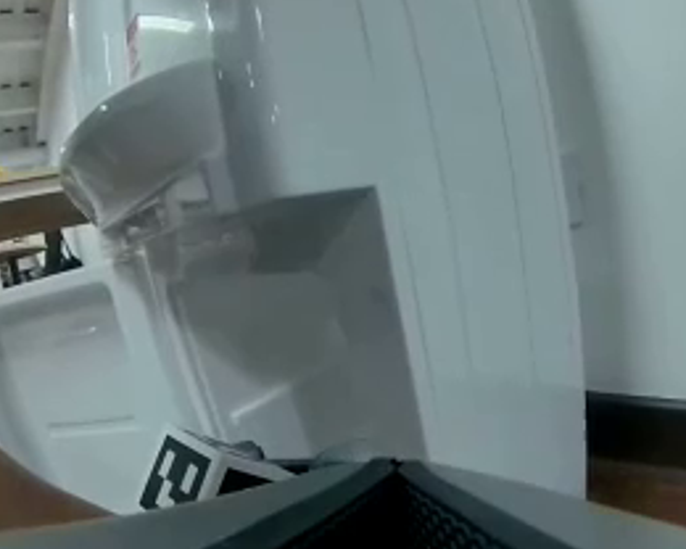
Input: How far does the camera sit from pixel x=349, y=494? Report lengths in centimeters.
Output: The depth is 8.6 cm.
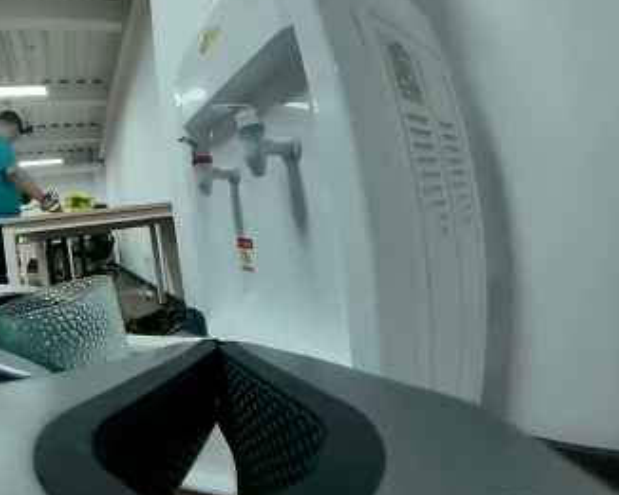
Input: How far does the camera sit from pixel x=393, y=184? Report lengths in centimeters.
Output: The depth is 23.4 cm.
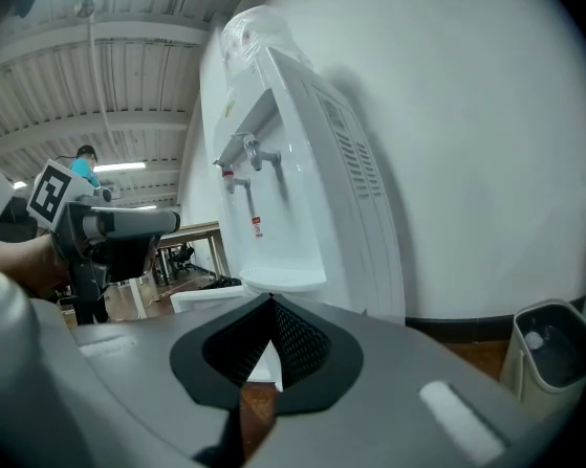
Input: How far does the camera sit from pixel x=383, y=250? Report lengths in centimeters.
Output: The depth is 29.3 cm.
